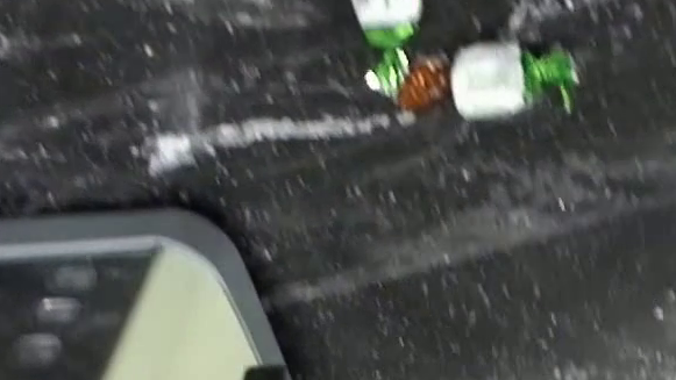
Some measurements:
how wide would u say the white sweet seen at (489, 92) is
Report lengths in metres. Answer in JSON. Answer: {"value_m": 0.023}
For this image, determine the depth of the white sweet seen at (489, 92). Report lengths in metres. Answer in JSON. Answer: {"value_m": 0.269}
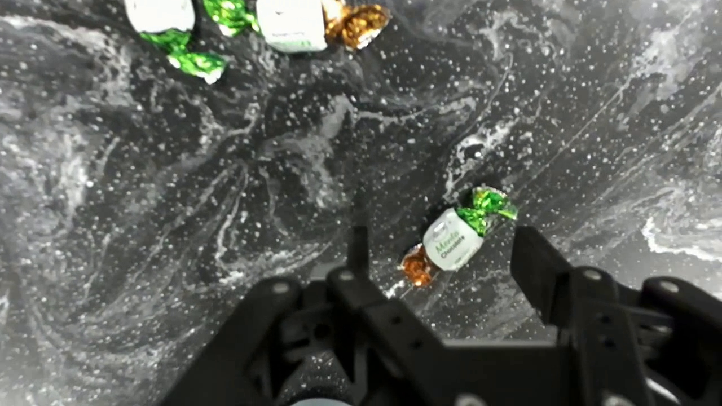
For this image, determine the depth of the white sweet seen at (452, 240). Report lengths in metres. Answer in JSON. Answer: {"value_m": 0.168}
